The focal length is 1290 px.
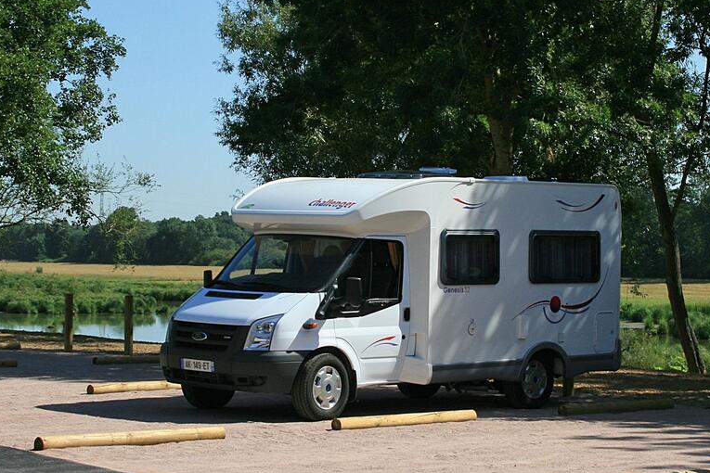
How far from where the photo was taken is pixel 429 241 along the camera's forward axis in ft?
49.8

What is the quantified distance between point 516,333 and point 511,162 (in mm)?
8867

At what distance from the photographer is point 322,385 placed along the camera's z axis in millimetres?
14368

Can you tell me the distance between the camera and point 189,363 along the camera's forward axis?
14520mm

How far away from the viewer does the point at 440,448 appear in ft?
40.8

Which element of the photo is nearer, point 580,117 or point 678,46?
point 580,117

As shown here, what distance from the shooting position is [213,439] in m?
12.5

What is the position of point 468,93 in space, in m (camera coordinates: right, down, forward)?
(1.94, -2.46, 22.07)

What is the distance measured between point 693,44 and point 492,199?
1273cm

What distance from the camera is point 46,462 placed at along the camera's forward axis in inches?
426

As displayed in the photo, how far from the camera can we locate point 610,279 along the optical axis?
680 inches

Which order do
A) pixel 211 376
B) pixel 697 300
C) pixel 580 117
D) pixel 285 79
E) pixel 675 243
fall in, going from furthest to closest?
pixel 697 300 → pixel 675 243 → pixel 285 79 → pixel 580 117 → pixel 211 376

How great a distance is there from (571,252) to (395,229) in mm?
2955

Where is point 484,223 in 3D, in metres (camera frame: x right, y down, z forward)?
(1.58, -0.15, 15.80)

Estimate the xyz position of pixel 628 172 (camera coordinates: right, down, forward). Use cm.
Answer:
(542, -127, 2537)

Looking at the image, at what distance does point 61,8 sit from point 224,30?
6234mm

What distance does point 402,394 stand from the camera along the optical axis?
17.7m

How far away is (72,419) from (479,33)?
37.1 feet

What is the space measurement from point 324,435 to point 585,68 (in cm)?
1186

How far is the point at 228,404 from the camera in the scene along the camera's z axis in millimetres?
16077

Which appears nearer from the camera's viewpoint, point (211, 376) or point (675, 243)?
point (211, 376)

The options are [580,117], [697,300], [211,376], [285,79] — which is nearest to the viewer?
[211,376]
